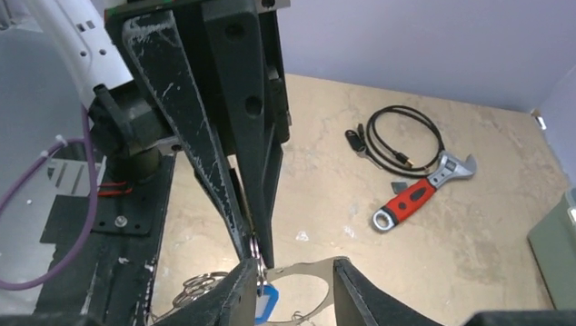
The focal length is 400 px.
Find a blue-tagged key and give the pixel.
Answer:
[264, 304]

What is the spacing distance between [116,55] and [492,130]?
2.246 ft

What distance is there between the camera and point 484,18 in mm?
702

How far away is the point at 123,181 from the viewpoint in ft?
1.67

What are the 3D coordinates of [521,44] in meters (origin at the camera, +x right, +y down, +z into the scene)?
(0.446, -0.225, 0.744)

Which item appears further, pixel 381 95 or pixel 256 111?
pixel 381 95

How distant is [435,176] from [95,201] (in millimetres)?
497

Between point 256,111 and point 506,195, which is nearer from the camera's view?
point 256,111

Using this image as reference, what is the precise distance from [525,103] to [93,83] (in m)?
0.85

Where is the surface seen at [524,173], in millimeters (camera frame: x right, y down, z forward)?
(439, 20, 712)

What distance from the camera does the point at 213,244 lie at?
1.634 ft

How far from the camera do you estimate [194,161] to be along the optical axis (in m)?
0.18

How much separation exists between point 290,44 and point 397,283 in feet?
1.50

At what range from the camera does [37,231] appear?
1.497 ft

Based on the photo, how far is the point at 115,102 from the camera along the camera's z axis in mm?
415

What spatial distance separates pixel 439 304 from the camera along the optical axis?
1.665ft

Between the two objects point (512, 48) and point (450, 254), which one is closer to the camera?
point (450, 254)

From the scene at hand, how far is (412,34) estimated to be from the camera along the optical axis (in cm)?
72.3
